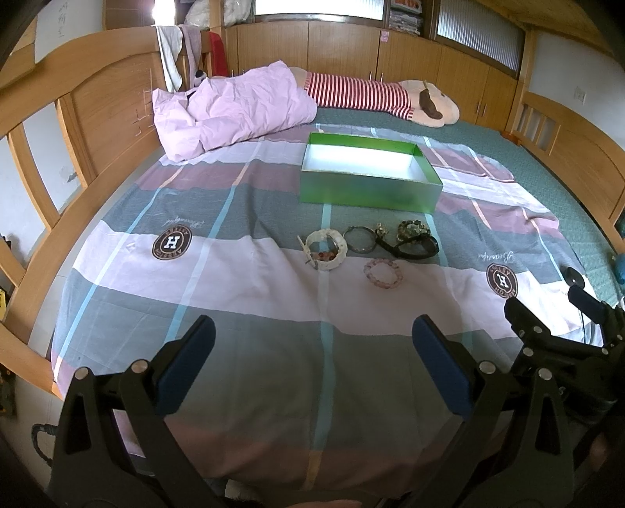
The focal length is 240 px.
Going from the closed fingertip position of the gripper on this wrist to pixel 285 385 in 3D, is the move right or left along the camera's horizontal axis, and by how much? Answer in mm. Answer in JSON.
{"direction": "left", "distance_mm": 30}

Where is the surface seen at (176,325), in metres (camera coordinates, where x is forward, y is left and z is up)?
(0.270, 0.181, -0.103)

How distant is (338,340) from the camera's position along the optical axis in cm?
27.4

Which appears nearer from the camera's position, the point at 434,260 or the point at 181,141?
the point at 434,260

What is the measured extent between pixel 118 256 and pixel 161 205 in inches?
6.05

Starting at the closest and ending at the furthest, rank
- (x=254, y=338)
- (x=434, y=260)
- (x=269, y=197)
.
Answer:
(x=254, y=338)
(x=434, y=260)
(x=269, y=197)

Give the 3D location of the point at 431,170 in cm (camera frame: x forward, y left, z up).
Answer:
(44.9, -25.2, 16.6)

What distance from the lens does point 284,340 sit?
271 millimetres

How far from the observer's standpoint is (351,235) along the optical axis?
15.76 inches

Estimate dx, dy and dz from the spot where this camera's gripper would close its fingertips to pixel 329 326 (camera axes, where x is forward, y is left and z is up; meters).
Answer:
(0.156, -0.021, -0.063)

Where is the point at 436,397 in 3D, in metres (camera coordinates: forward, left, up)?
(0.215, -0.147, -0.178)

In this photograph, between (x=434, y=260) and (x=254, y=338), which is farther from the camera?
(x=434, y=260)

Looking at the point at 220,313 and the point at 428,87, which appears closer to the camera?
the point at 220,313

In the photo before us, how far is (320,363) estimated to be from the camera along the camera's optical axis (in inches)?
9.93

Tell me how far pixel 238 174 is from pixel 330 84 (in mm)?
751

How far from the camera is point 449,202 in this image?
18.67 inches

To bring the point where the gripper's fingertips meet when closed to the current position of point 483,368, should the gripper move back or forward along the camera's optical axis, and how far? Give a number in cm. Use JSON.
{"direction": "back", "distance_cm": 6.9}

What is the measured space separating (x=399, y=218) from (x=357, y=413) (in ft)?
1.134

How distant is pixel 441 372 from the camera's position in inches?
2.97

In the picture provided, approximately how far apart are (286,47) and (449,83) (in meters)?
0.966

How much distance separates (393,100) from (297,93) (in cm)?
52.0

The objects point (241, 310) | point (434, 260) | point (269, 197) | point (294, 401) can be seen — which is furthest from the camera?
point (269, 197)

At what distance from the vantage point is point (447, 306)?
0.305 meters

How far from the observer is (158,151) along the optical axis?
597 mm

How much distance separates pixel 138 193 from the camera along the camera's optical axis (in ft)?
1.543

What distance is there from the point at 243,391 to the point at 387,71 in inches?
58.07

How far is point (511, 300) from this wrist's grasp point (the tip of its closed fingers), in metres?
0.147
